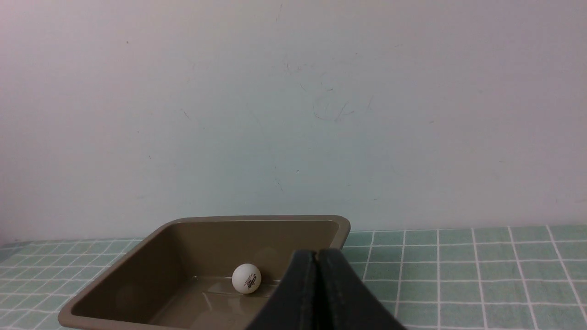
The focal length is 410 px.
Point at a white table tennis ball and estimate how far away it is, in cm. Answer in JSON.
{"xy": [246, 278], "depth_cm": 56.8}
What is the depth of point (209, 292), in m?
0.61
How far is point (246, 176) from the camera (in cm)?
70.0
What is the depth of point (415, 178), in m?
0.62
